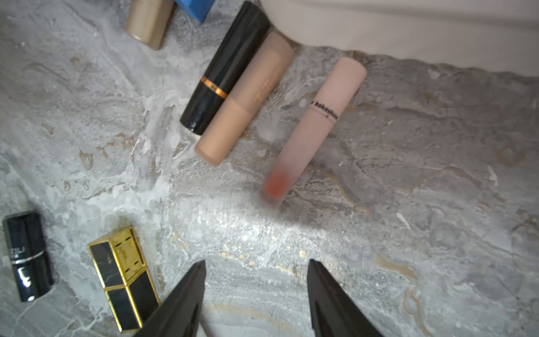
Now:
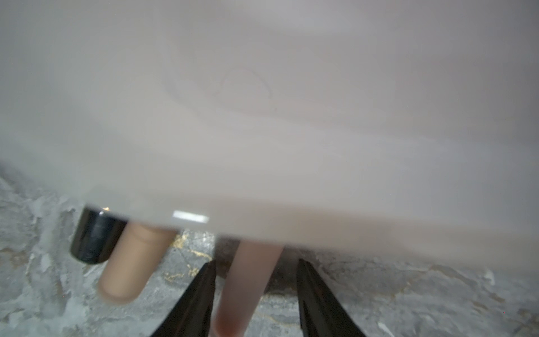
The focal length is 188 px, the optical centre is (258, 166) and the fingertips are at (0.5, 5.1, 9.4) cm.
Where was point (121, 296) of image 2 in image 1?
[212, 158]
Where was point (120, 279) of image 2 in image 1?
[211, 145]
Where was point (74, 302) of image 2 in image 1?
[162, 179]
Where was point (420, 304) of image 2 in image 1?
[433, 198]
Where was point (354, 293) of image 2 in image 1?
[379, 185]
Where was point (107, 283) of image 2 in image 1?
[203, 146]
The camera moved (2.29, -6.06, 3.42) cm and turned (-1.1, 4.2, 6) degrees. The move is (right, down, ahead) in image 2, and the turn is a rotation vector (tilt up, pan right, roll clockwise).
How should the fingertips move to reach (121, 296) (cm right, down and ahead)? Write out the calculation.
In image 1: (212, 158)
Lens distortion: small
With the camera's turn undone = (212, 158) rotated by (1.1, -4.2, -6) degrees = (196, 160)
Parallax in y = 160 - 296 = -136 px
Pixels from centre = 160 - 166 = -6 px
Depth = (focal length * move down - pixels from centre * move ahead) / parallax = (188 * (-6.06) - (-6) * 3.42) / (-136) = (-1139.28 - (-20.52)) / (-136) = -1118.76 / (-136) = 8.2 cm
Right of the camera: about -6.0 cm
Down from the camera: about 5.3 cm
From the fingertips = (right, down, depth) - fingertips = (-6.0, 5.3, 8.2) - (0.5, 5.1, 9.4) = (-6.5, 0.2, -1.2) cm
Between the fingers? no
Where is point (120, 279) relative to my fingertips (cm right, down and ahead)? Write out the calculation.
In image 1: (211, 145)
Lens distortion: small
With the camera's turn undone = (211, 145) rotated by (1.1, -4.2, -6) degrees = (194, 147)
Parallax in y = 147 - 279 = -132 px
Pixels from centre = 147 - 166 = -19 px
Depth = (focal length * move down - pixels from centre * move ahead) / parallax = (188 * (-6.06) - (-19) * 3.42) / (-132) = (-1139.28 - (-64.98)) / (-132) = -1074.3 / (-132) = 8.1 cm
Right of the camera: about -5.9 cm
Down from the camera: about 4.6 cm
From the fingertips = (right, down, depth) - fingertips = (-5.9, 4.6, 8.1) - (0.5, 5.1, 9.4) = (-6.4, -0.5, -1.3) cm
Between the fingers? no
